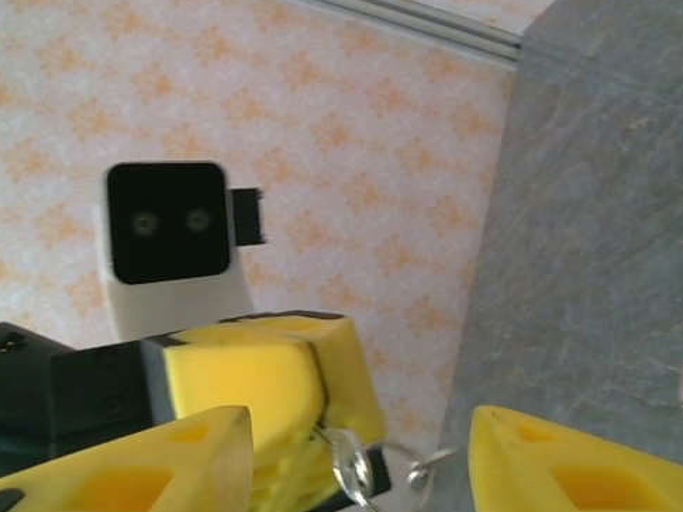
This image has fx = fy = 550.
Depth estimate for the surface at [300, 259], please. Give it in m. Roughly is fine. The camera is 0.74 meters from the surface at [300, 259].
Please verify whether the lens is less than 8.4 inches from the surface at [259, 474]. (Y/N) Y.
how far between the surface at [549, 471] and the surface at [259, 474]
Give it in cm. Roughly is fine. I get 8 centimeters.
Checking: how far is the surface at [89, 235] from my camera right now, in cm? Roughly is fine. About 71 centimeters.
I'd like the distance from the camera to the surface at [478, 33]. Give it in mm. Somewhere near 753 millimeters.
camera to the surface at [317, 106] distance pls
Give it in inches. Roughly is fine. About 30 inches.
